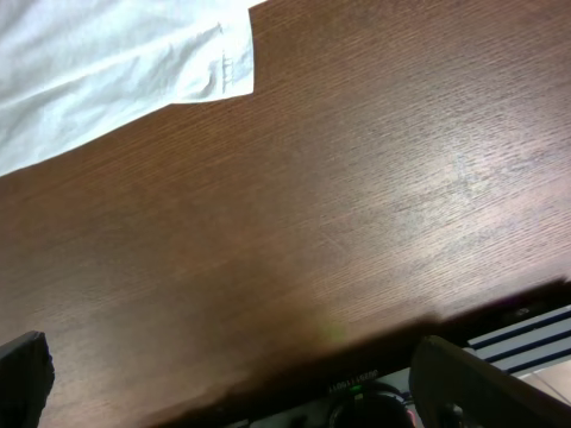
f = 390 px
Where does the white cloth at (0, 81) sit laterally compared with the fingertips? (Unit: meters) Number only. Count right as positive.
-0.153

Tell me the up/down offset of the white cloth relative to the end effector's line of sight in the wrist image. (Unit: meters) Number only. Positive means down.
-0.045

Along the approach vector, what's the offset from the TCP to the white cloth? (Unit: meters) Number only.
0.192

